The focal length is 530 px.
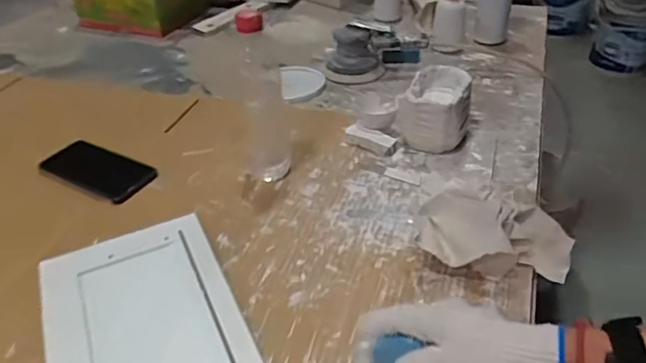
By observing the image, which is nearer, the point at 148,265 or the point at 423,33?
the point at 148,265

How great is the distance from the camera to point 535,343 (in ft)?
1.240

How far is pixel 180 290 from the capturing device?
1.830ft

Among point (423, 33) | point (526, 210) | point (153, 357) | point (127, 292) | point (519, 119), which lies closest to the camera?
point (153, 357)

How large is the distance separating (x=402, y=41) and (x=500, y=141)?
27.5 cm

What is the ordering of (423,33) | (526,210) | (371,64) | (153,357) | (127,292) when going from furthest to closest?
1. (423,33)
2. (371,64)
3. (526,210)
4. (127,292)
5. (153,357)

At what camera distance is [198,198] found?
27.89 inches

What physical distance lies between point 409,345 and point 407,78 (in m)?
0.633

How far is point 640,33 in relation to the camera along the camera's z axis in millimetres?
2371

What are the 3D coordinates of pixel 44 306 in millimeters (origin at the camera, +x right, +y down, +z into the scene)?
(-287, 129, 550)

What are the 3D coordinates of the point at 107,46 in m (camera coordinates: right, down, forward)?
(-0.470, -0.294, 1.161)

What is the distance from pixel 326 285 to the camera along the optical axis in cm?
57.1

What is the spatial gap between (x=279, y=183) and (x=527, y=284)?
334 millimetres

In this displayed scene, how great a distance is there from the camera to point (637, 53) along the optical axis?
247.7 cm

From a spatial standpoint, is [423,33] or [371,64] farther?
[423,33]

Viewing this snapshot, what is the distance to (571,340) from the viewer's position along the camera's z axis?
1.245ft

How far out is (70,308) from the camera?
1.783 feet

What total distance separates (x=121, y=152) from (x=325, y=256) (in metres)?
0.376

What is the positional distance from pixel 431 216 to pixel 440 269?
59 mm

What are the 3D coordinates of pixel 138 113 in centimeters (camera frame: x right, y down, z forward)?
(-30.4, -11.1, 87.7)

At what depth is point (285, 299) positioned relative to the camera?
0.554m

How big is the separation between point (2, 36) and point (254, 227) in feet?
3.315

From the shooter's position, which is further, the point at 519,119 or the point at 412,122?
the point at 519,119
